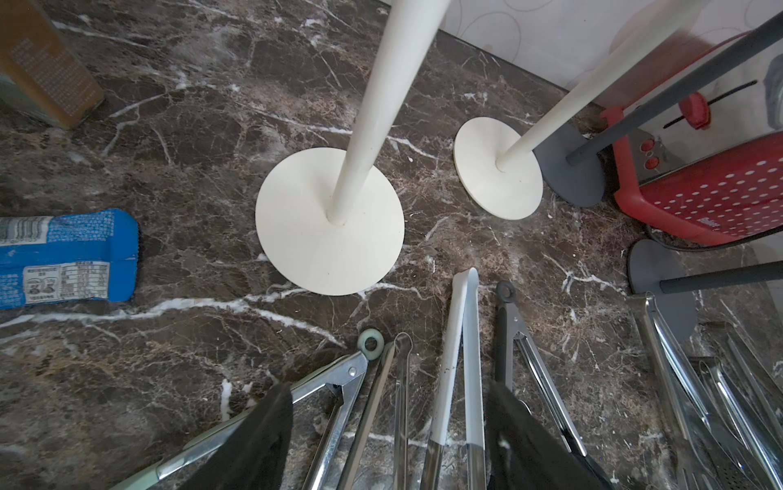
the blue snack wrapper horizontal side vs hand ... left
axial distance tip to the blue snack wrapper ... 9.3 cm
